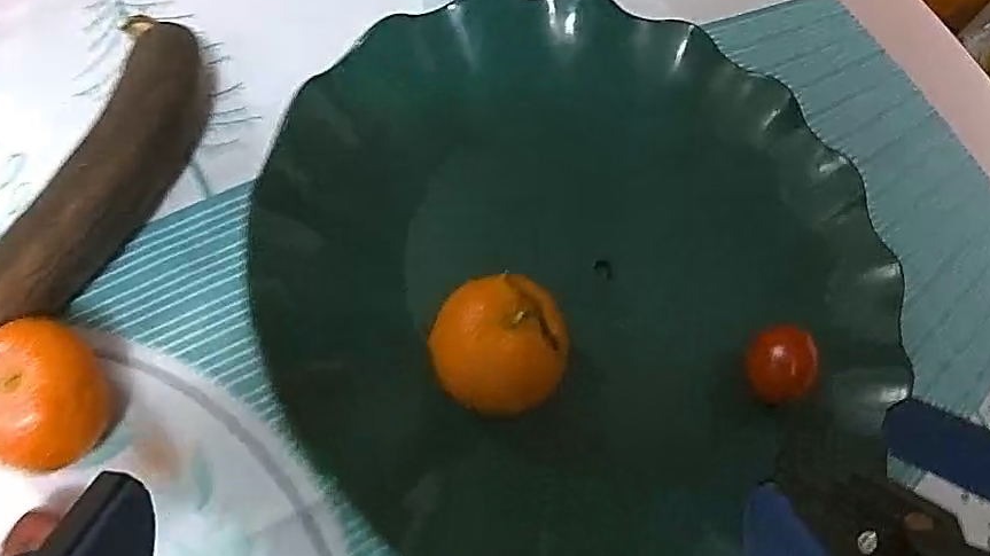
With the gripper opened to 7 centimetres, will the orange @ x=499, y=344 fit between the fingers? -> Yes.
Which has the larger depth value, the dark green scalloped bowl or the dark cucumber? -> Between the dark green scalloped bowl and the dark cucumber, the object deeper in the scene is the dark green scalloped bowl.
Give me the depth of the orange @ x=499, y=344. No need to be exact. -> Relative to the camera, the orange @ x=499, y=344 sits at a depth of 19 centimetres.
